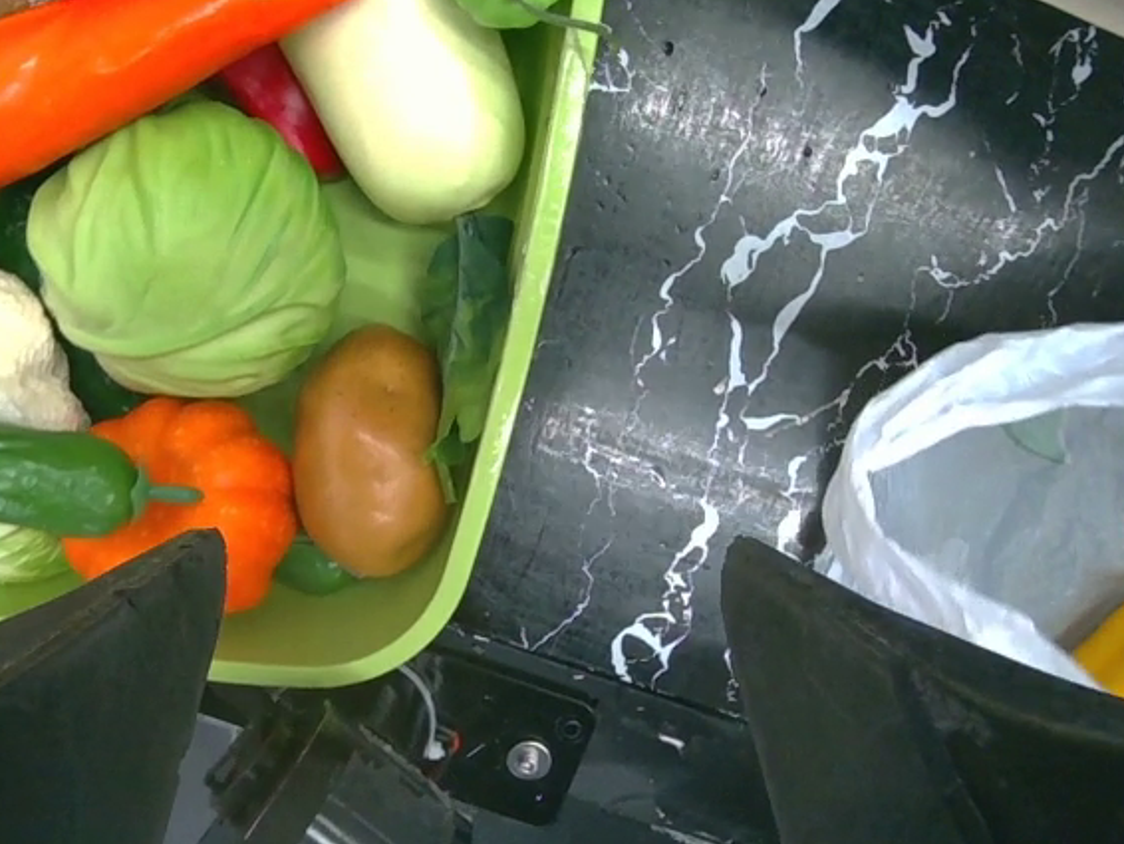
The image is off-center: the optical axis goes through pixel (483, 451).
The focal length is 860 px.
Give the 3D coordinates of the potato relative to the camera origin, in centimeters, with the axis convention x right, y down, z forward. -3.8, 0.0, 28.7
